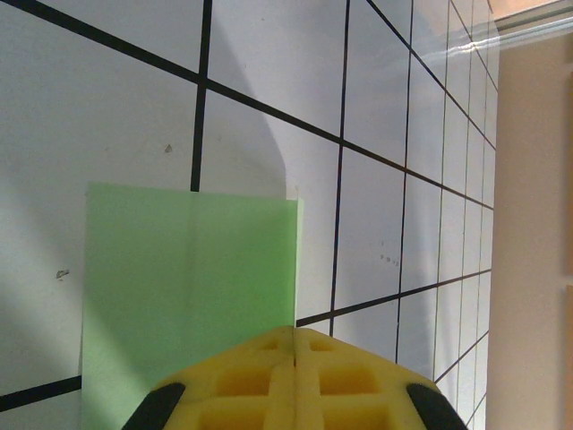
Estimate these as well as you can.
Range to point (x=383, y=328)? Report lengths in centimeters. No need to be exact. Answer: 26
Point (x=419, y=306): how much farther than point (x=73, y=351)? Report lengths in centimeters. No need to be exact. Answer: 22
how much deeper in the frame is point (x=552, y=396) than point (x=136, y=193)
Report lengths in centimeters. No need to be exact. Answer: 45
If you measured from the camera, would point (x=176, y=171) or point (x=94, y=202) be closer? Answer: point (x=94, y=202)
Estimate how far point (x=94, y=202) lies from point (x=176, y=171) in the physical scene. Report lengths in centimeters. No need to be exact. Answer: 3
